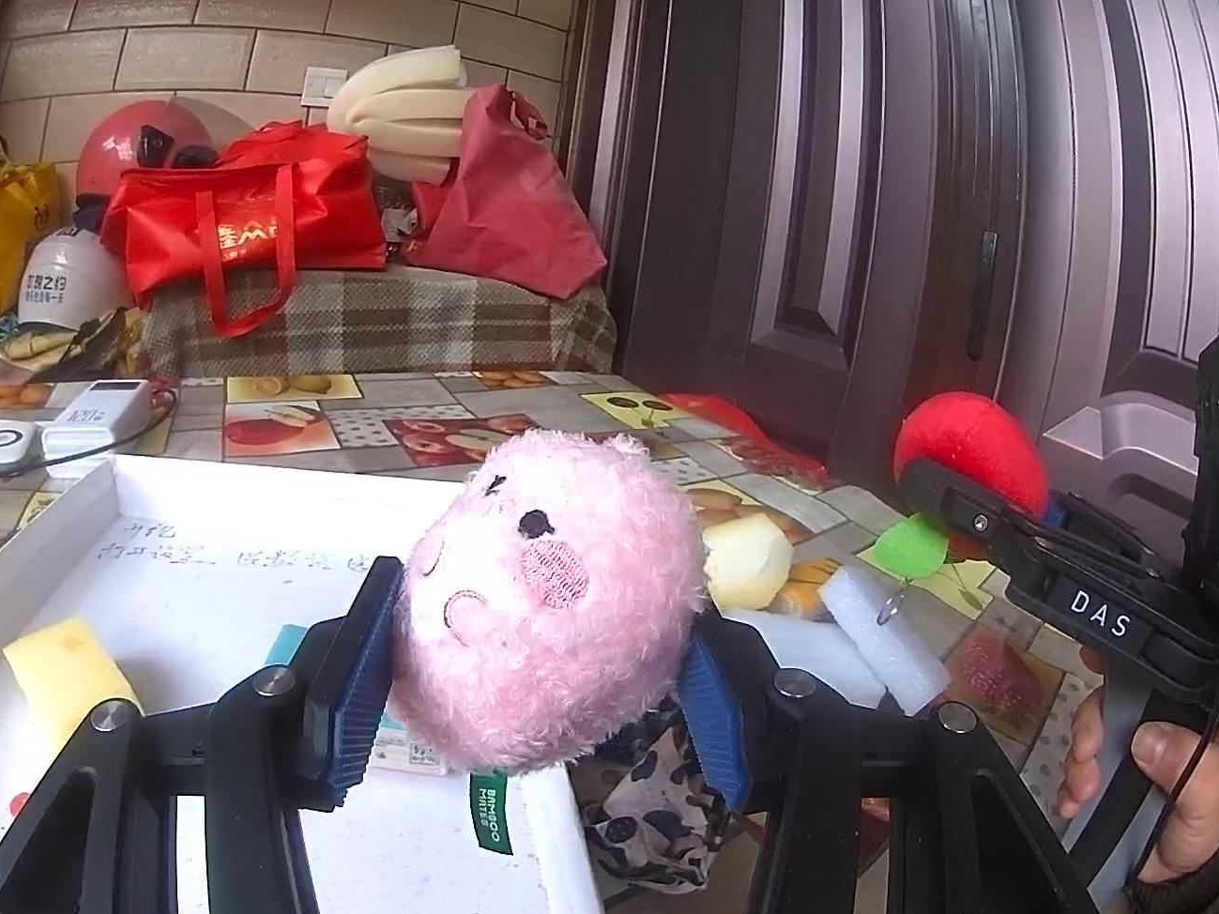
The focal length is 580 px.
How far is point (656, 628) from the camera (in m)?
0.093
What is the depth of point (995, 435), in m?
0.148
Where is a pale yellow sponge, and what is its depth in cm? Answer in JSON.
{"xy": [66, 674], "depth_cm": 14.6}
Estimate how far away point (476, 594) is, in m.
0.097
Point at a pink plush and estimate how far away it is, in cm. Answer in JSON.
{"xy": [556, 589], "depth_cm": 9.4}
